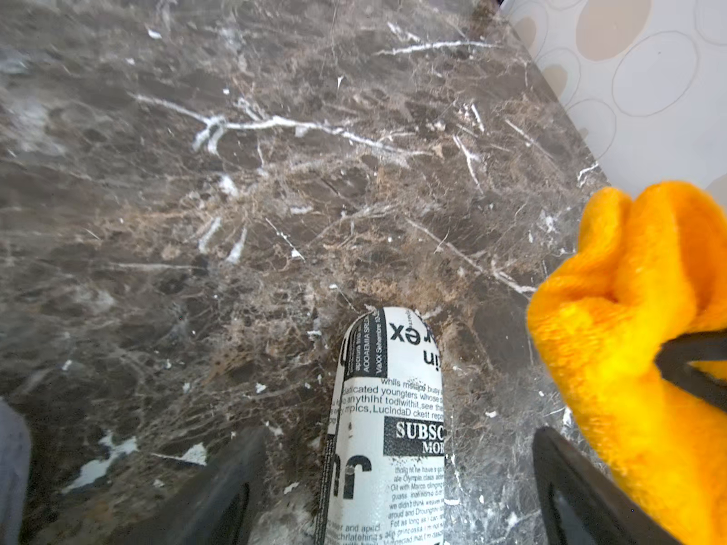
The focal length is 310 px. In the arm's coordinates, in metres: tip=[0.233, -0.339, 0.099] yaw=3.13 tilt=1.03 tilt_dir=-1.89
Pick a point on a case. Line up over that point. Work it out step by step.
Case: at (389, 424)
Spot straight below the gripper: (337, 444)
Error right in the image ≈ 0.022 m
Error up in the image ≈ 0.008 m
Image right, in the arm's axes = (cos(yaw), sin(yaw)) = (cos(3.13), sin(3.13)) = (-1.000, 0.012)
Image up, in the arm's axes = (-sin(yaw), cos(yaw)) = (-0.012, -1.000)
Move = error right × image right + error up × image up = 0.022 × (-1.000, 0.012) + 0.008 × (-0.012, -1.000) = (-0.022, -0.008) m
New position = tip + move = (0.233, -0.339) + (-0.022, -0.008) = (0.211, -0.347) m
Length of the move = √((-0.022)² + (-0.008)²) = 0.023 m
Already lined up (within 0.02 m)? 0.023 ≥ 0.02, so no
